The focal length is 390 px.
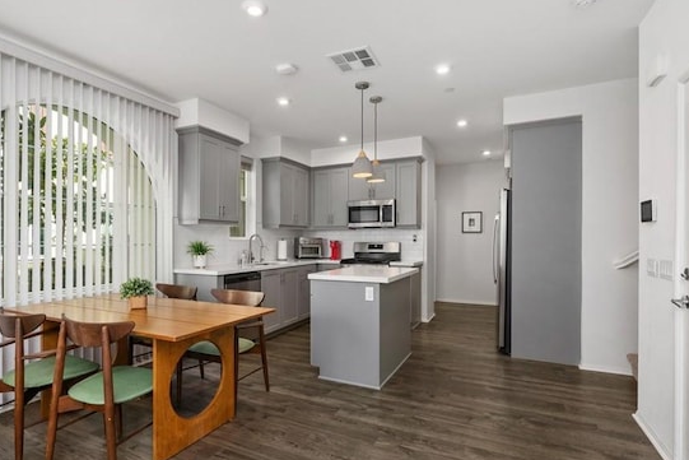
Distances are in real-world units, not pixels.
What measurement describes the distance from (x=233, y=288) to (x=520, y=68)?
363 cm

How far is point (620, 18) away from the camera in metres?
2.75

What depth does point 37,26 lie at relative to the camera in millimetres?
2590

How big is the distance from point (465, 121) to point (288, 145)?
8.52 ft

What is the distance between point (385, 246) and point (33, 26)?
4.99 m

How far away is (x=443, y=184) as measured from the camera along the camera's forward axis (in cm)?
787

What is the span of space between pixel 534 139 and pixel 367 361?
2.89 m

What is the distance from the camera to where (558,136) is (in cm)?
413

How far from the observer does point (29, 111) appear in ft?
9.61

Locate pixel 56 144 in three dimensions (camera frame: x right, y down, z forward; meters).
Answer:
(-2.42, -0.72, 3.10)

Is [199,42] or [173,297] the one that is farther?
[173,297]

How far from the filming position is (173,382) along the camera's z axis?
3358mm

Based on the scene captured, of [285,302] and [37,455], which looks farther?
[285,302]

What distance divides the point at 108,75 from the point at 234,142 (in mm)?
1588

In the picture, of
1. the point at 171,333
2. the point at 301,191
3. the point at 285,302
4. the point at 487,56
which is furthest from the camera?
the point at 301,191

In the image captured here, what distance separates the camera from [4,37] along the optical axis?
2664 millimetres

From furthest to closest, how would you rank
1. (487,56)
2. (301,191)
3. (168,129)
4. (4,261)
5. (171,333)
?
(301,191), (168,129), (487,56), (4,261), (171,333)

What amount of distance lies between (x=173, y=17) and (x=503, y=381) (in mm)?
3948

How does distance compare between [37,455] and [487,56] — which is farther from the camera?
[487,56]

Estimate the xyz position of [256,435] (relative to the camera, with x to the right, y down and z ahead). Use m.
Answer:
(-0.57, 1.33, 2.49)

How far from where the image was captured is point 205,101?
13.8 ft

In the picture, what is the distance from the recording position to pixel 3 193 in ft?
8.93

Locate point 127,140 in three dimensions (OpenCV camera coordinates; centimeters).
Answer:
(-215, -88, 370)
